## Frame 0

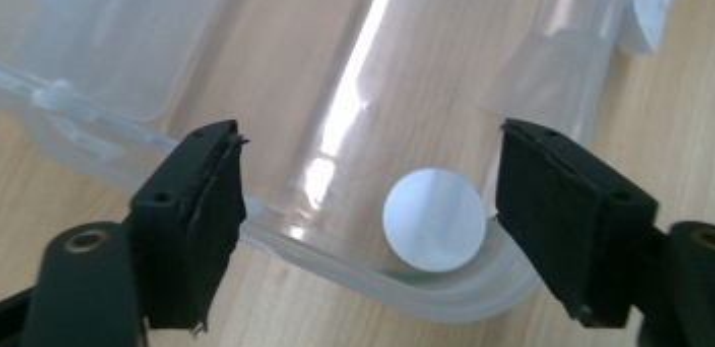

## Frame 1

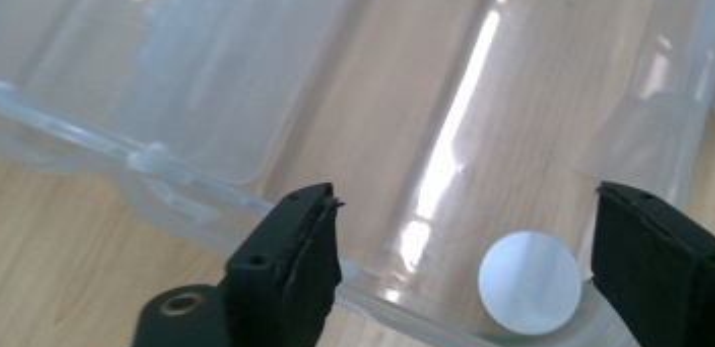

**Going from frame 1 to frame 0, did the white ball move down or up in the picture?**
Up.

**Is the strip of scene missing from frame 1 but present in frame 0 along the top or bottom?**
Bottom.

